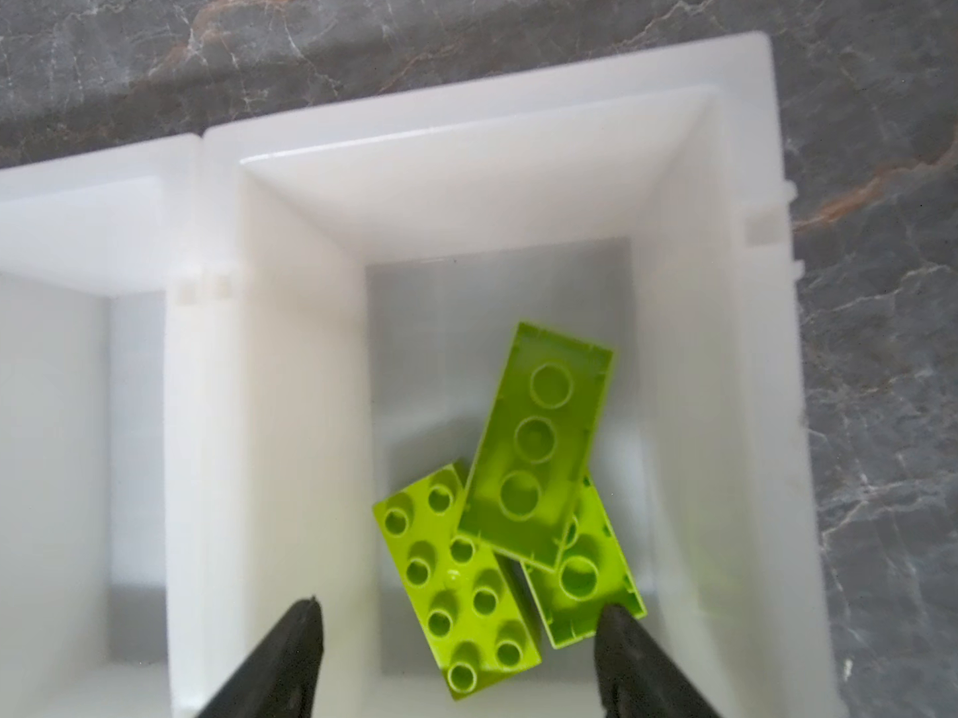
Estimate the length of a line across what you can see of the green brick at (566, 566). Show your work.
Physical span ≈ 3.0 cm
Edge pixels: (528, 582), (618, 545)
Apparent span = √((618 − 528)² + (582 − 545)²) = 97 px
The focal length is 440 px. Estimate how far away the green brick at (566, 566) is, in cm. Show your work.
Distance from the camera = focal length × physical span ÷ apparent span = 440 × 3.0 ÷ 97 = 13.6 cm
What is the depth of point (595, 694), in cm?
14.7
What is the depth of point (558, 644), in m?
0.136
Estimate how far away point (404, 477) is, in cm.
16.5
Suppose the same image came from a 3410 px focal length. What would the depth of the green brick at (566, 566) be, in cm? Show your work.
Distance from the camera = focal length × physical span ÷ apparent span = 3410 × 3.0 ÷ 97 = 105.5 cm
